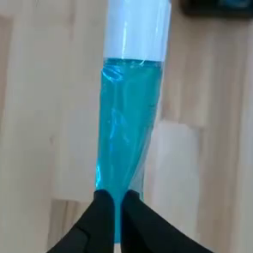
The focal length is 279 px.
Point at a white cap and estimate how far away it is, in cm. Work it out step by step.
Position in the image: (138, 30)
Edges: (105, 27), (168, 31)
Apparent size = sqrt((168 - 105)**2 + (31 - 27)**2) = 63 px
Actual size ~ 2.2 cm
Depth = focal length * actual size / apparent size = 279 * 2.2 / 63 = 9.7 cm
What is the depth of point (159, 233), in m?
0.070
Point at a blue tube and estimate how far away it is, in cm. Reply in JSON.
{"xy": [125, 138], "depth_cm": 10.0}
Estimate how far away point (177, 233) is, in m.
0.071
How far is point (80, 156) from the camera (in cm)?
24.3
